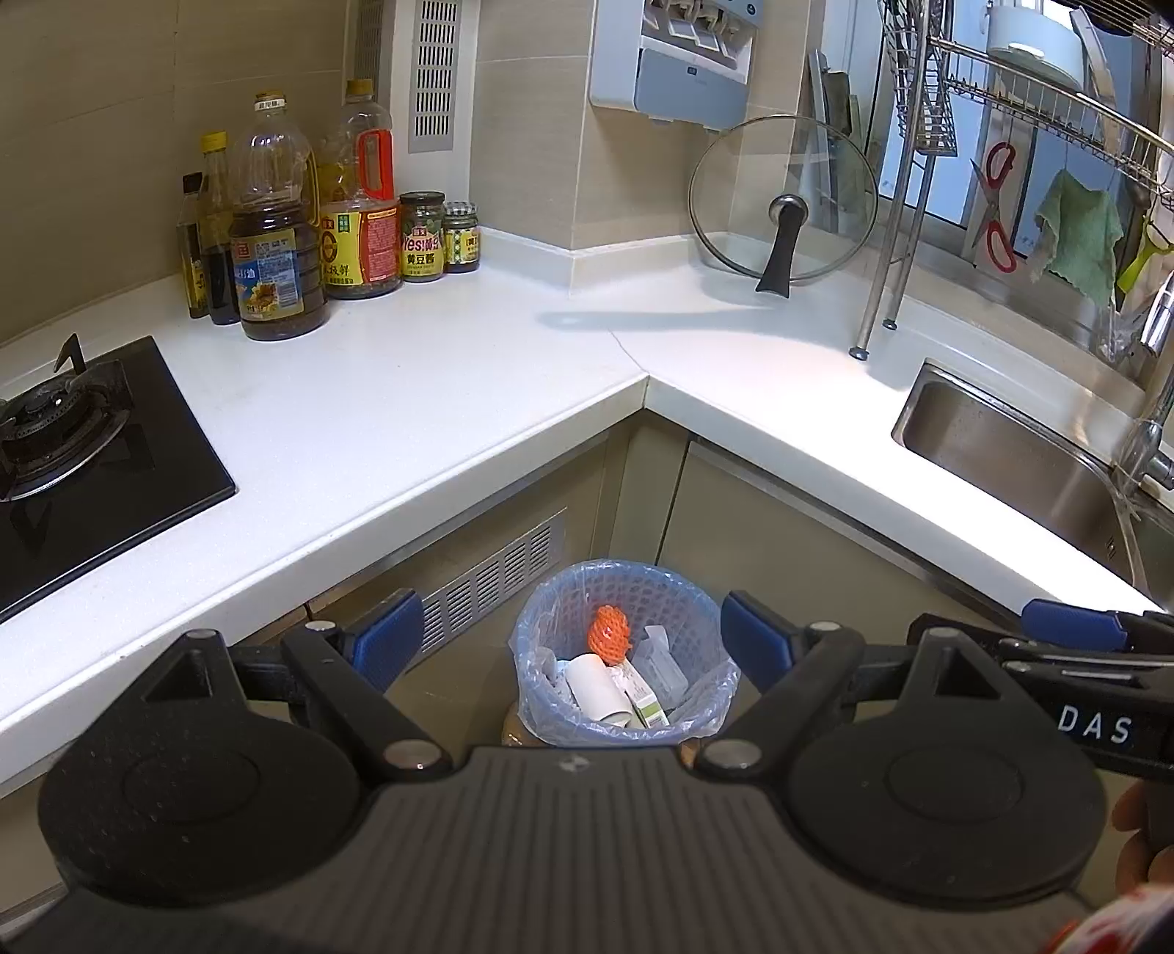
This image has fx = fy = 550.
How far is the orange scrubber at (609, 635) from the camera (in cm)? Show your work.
Physical size ≈ 6.4 cm
Opposite edges: (601, 657), (620, 610)
Apparent size = √((620 − 601)² + (657 − 610)²) = 51 px
Depth = focal length × physical size / apparent size = 550 × 6.4 / 51 = 69.0 cm
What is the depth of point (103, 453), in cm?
35.4
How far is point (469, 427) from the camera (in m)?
0.438
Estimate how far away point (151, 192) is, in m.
0.513
